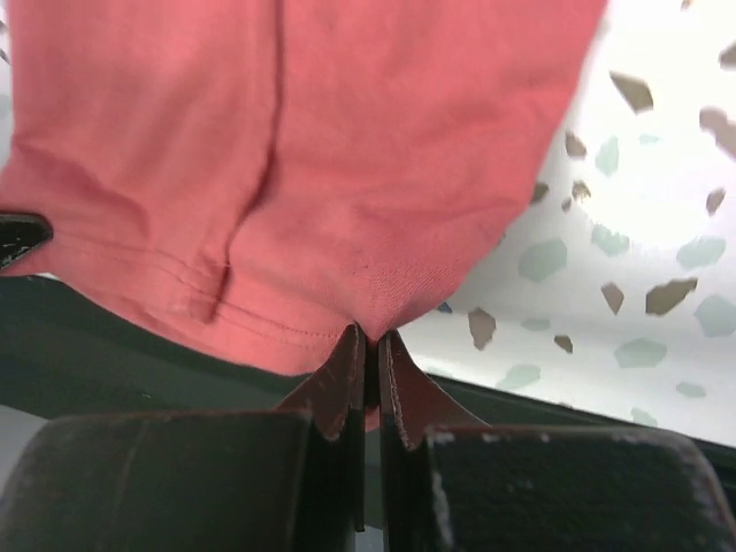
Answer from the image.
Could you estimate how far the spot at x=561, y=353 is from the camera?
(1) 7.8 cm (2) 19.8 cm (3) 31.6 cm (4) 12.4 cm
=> (2)
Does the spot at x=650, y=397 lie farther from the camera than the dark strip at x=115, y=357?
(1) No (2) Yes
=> (1)
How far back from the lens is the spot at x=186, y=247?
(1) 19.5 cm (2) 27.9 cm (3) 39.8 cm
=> (1)
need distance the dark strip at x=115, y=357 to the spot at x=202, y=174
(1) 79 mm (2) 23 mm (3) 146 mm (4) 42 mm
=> (3)
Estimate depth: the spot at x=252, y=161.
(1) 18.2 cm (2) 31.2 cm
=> (1)
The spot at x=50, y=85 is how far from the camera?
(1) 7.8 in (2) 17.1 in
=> (1)
